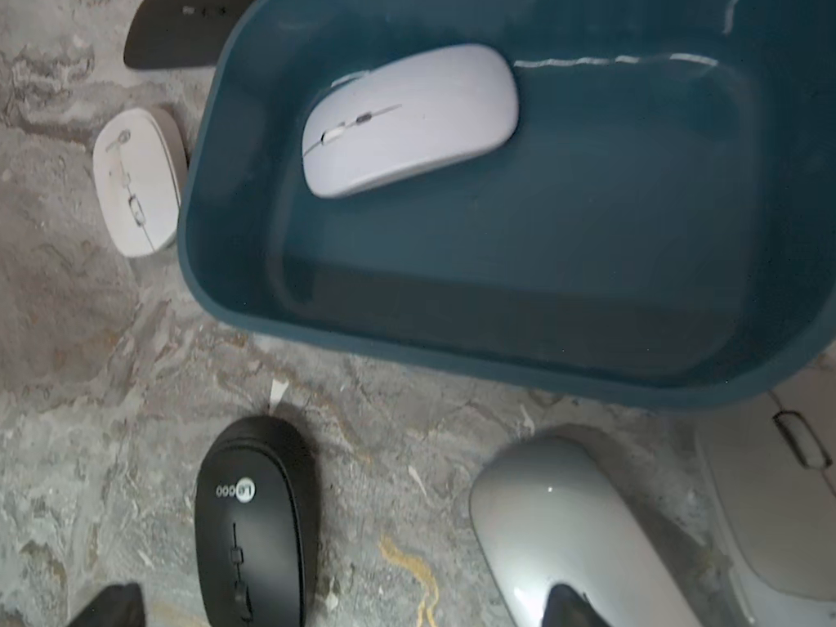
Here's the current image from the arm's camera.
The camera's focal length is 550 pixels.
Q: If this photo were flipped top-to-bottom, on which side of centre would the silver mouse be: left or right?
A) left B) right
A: B
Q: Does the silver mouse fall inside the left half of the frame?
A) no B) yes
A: A
